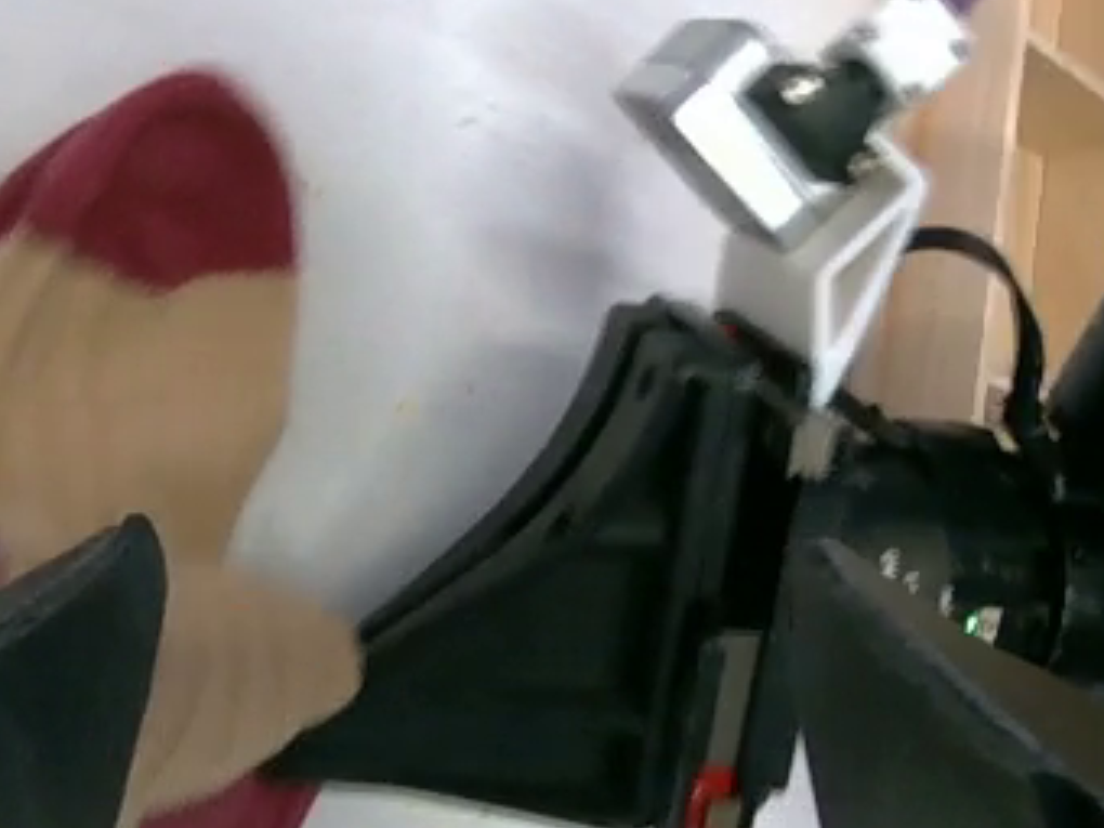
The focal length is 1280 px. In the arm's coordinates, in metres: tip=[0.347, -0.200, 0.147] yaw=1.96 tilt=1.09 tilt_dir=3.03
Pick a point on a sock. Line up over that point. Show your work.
Sock: pixel (92, 352)
Spot straight below the gripper: (56, 504)
Error right in the image ≈ 0.007 m
Error up in the image ≈ 0.028 m
Image right, in the arm's axes = (cos(yaw), sin(yaw)) = (cos(1.96), sin(1.96)) = (-0.379, 0.925)
Image up, in the arm's axes = (-sin(yaw), cos(yaw)) = (-0.925, -0.379)
Move = error right · image right + error up · image up = 0.007 · (-0.379, 0.925) + 0.028 · (-0.925, -0.379) = (-0.029, -0.004) m
New position = tip + move = (0.347, -0.200) + (-0.029, -0.004) = (0.318, -0.204) m
Distance to move = √((-0.029)² + (-0.004)²) = 0.029 m
Already lined up (within 0.02 m)? 0.029 ≥ 0.02, so no
